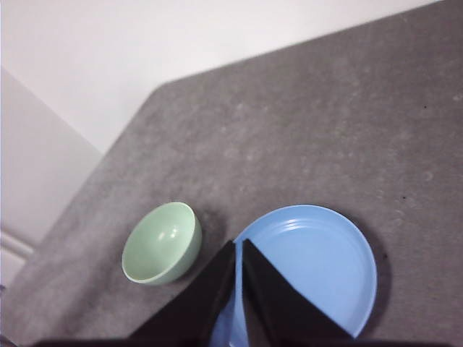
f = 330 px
- Can you tell me the distance from the gripper's fingers to the blue plate located at (315, 247)?
- approx. 12.5 in
